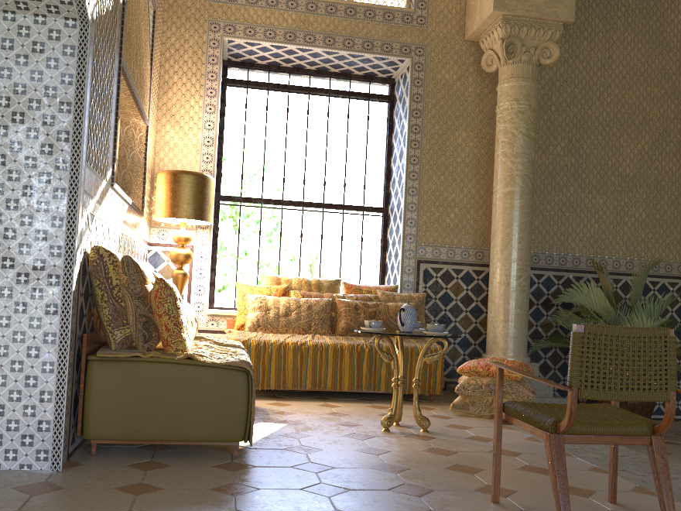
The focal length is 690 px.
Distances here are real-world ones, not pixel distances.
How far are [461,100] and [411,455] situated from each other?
21.2 feet

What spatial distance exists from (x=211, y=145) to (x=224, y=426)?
5.59m

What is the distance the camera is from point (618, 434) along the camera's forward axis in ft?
13.0

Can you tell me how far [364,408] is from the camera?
26.5 feet

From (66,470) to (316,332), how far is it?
4.83 meters

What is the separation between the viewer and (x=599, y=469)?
18.2 ft

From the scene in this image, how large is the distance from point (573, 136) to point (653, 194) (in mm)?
1632

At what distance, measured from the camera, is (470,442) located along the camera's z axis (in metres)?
6.38

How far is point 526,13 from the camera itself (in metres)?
9.62

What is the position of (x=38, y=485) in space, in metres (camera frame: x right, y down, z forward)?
(-1.90, 1.45, 4.26)

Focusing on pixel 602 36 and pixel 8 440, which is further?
pixel 602 36

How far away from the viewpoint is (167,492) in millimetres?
4258

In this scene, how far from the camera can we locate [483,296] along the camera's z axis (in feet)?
34.3

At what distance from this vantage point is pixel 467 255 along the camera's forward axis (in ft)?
34.3

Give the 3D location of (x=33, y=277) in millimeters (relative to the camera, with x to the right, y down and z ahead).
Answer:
(-2083, 151, 4642)

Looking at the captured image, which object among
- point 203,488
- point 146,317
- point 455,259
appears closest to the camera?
point 203,488

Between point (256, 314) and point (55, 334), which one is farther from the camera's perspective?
point (256, 314)

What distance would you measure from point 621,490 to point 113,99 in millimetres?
5193

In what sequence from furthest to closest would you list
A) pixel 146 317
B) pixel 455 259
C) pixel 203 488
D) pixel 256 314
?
pixel 455 259 > pixel 256 314 > pixel 146 317 > pixel 203 488

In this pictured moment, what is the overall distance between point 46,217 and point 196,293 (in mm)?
5092

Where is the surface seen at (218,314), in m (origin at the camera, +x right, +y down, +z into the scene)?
(-1.74, 0.85, 9.75)

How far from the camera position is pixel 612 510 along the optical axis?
4391 mm

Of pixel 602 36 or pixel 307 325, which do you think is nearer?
pixel 307 325
